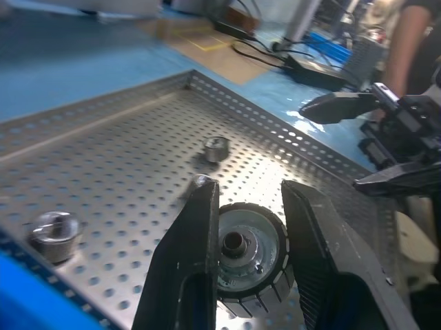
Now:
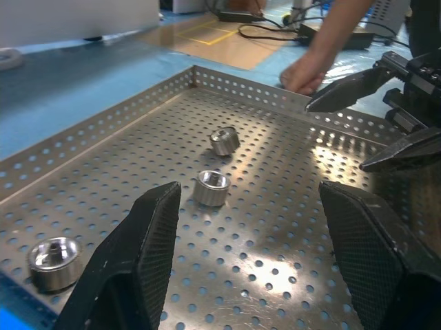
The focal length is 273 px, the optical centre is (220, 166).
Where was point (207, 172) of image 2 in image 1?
[202, 175]
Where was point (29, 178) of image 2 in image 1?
[20, 145]
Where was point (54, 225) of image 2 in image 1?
[47, 198]
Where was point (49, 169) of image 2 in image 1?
[41, 140]
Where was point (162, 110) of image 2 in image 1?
[157, 105]
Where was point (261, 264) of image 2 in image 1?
hidden
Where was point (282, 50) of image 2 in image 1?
[269, 74]
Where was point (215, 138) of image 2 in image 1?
[208, 145]
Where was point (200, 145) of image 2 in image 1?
[192, 148]
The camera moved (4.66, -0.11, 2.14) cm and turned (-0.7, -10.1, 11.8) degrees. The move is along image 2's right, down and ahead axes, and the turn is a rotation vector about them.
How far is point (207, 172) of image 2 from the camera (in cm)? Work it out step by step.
In image 1: (202, 175)
Lens distortion: small
With the camera's turn undone = (202, 175) rotated by (0.7, 10.1, -11.8) degrees = (252, 170)
Parallax in x = 252 − 207 = 45 px
Pixels from centre = 252 − 220 = 32 px
Depth = (focal length × move right − pixels from centre × move ahead) / parallax = (273 × 4.66 − 32 × 2.14) / 45 = (1272.18 − 68.48) / 45 = 1203.7 / 45 = 26.7 cm
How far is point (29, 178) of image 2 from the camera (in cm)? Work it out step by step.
In image 1: (20, 145)
Lens distortion: small
With the camera's turn undone = (20, 145) rotated by (0.7, 10.1, -11.8) degrees = (85, 177)
Parallax in x = 85 − 29 = 56 px
Pixels from centre = 85 − 220 = -135 px
Depth = (focal length × move right − pixels from centre × move ahead) / parallax = (273 × 4.66 − (-135) × 2.14) / 56 = (1272.18 − (-288.9)) / 56 = 1561.08 / 56 = 27.9 cm
